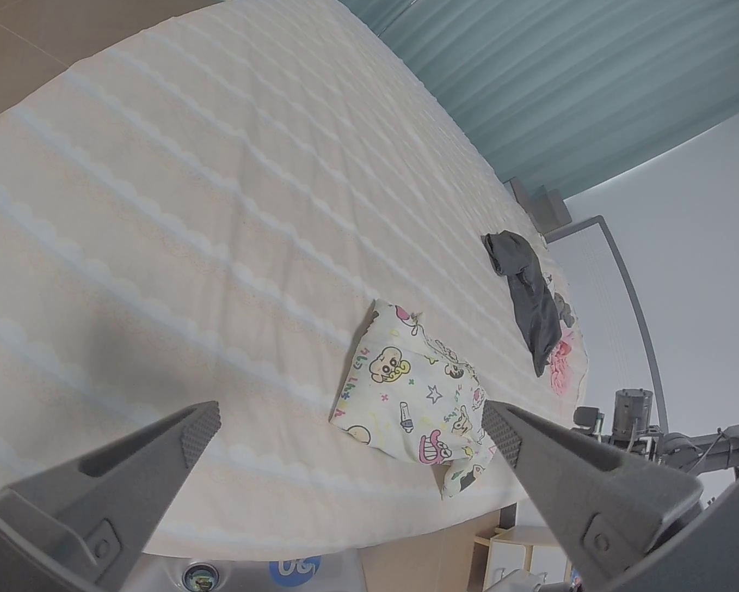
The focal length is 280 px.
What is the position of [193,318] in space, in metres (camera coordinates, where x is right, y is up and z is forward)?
(-0.150, -0.022, 0.215)

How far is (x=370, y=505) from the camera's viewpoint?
0.290 m

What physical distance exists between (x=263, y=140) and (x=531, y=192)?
2178 mm

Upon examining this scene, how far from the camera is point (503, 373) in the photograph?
0.651 m

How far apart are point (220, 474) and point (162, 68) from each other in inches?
18.24

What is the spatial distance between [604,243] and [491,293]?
1.385 metres

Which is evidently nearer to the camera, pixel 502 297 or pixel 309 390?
pixel 309 390

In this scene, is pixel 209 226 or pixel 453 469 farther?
pixel 453 469

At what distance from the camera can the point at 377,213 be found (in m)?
0.457

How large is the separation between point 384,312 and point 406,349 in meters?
0.054

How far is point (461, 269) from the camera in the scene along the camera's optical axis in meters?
0.636

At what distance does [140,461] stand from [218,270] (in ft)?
0.723

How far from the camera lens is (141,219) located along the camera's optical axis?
0.197 meters

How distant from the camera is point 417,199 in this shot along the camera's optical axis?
1.915 feet

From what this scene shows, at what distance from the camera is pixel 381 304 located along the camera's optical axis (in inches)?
14.68

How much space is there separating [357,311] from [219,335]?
0.178 m

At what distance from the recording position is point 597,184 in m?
1.644

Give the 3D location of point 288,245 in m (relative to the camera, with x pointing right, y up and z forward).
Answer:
(-0.093, 0.057, 0.310)

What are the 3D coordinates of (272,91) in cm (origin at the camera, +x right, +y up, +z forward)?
(-15.3, 32.4, 36.3)

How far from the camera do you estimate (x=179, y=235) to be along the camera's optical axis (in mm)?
222

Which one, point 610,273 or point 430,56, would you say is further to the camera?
point 610,273

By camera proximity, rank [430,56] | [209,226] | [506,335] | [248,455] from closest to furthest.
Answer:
[248,455]
[209,226]
[506,335]
[430,56]

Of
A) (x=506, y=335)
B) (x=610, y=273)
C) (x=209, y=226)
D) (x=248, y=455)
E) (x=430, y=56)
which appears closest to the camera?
(x=248, y=455)
